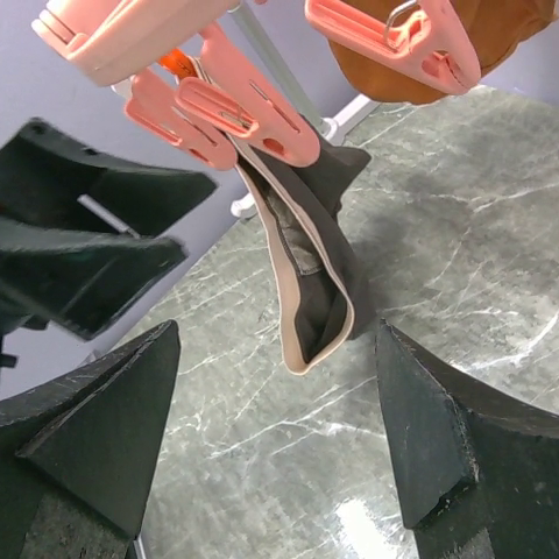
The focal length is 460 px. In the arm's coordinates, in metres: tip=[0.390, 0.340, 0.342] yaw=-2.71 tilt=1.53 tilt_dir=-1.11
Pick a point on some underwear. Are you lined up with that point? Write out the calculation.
Underwear: pixel (316, 274)
Where the gripper would land, going straight down: (496, 504)
Error right in the picture ≈ -0.085 m
Error up in the picture ≈ 0.180 m
Picture right, in the arm's axes = (cos(yaw), sin(yaw)) = (cos(-2.71), sin(-2.71)) = (-0.908, -0.418)
Picture up, in the arm's axes = (-sin(yaw), cos(yaw)) = (0.418, -0.908)
Move = error right × picture right + error up × picture up = -0.085 × (-0.908, -0.418) + 0.180 × (0.418, -0.908) = (0.152, -0.128) m
New position = tip + move = (0.390, 0.340) + (0.152, -0.128) = (0.542, 0.212) m
Length of the move = √(0.152² + (-0.128)²) = 0.199 m
Lined up (within 0.02 m)? 0.199 ≥ 0.02, so no
